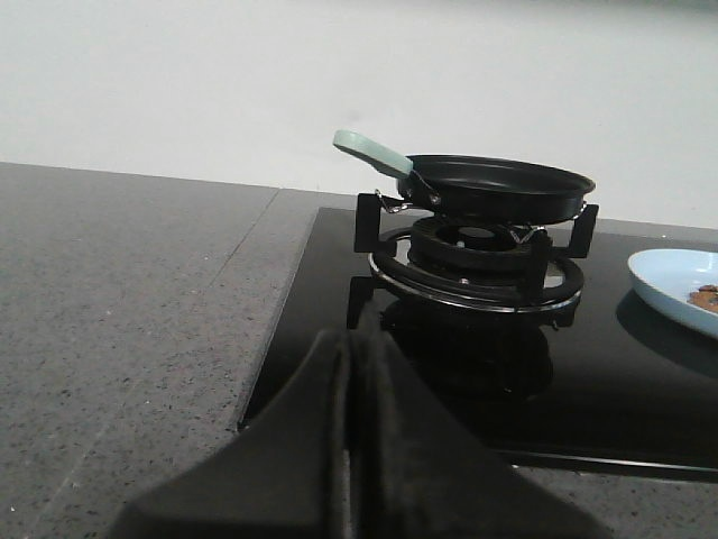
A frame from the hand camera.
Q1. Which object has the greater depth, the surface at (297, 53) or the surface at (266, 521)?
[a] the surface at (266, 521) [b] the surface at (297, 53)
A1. b

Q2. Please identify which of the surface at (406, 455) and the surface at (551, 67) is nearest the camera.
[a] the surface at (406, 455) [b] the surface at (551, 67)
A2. a

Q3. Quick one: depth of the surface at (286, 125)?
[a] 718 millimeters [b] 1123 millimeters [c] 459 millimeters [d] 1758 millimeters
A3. a

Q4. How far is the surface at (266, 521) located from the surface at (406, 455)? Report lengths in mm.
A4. 24 millimeters

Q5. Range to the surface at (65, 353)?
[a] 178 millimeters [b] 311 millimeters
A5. b

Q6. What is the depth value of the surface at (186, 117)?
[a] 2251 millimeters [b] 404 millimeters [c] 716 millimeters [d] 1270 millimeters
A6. c

